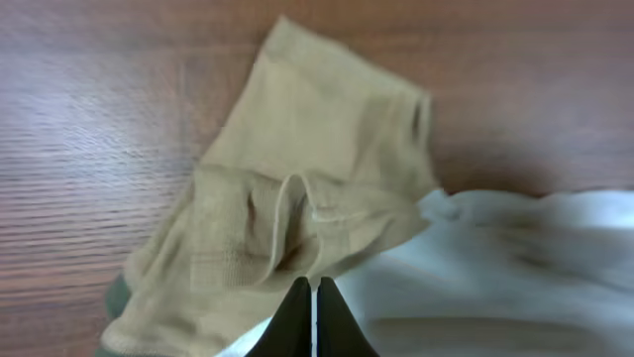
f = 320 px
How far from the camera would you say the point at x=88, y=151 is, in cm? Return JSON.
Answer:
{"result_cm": 13.4}
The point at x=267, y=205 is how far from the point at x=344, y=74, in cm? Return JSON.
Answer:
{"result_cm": 6.8}
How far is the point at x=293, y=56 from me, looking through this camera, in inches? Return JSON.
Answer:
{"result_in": 5.6}
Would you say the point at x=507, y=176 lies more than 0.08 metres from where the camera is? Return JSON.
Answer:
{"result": true}
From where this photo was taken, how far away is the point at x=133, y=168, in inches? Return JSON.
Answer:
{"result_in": 5.3}
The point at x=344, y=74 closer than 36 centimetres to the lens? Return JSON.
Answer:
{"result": true}
